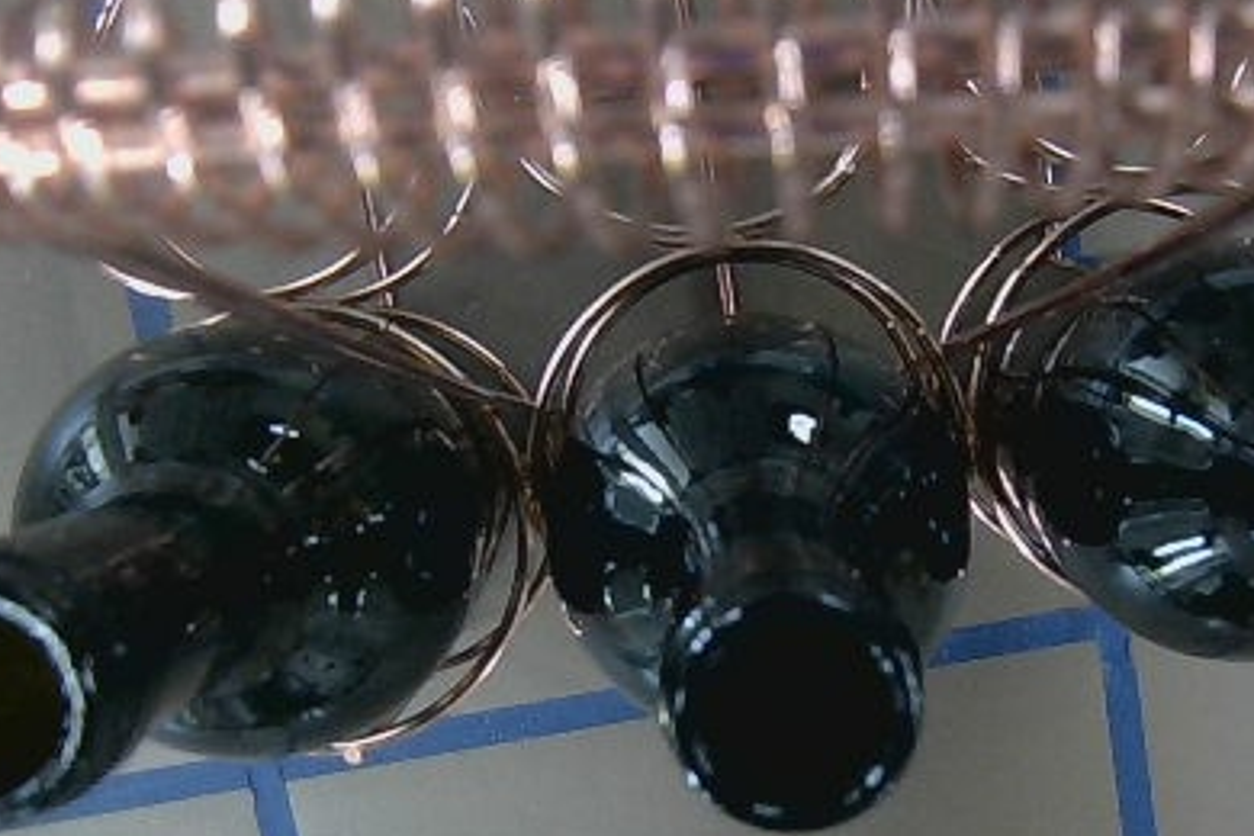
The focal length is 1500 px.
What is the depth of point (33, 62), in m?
0.091
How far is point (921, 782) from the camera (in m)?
0.422
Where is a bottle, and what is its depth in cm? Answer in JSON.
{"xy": [233, 570], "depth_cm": 19.0}
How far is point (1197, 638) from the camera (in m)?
0.255
